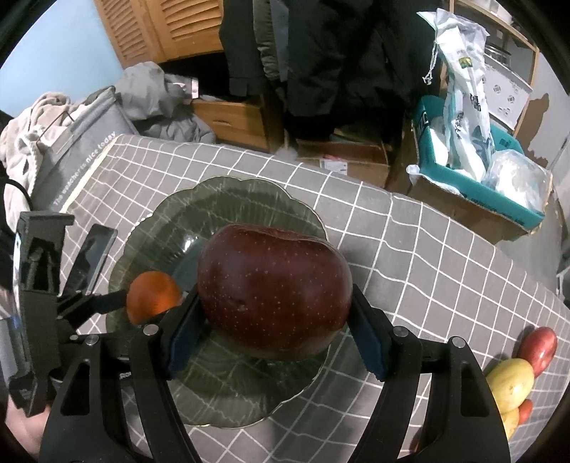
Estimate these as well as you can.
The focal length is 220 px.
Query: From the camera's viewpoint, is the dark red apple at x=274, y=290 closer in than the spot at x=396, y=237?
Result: yes
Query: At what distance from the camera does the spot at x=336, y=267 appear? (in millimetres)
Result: 88 millimetres
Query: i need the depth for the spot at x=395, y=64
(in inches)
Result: 11.8 inches
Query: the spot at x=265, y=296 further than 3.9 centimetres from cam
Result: yes
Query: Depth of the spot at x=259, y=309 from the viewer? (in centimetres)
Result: 7.8 centimetres
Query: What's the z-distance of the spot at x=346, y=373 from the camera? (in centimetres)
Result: 15.0 centimetres
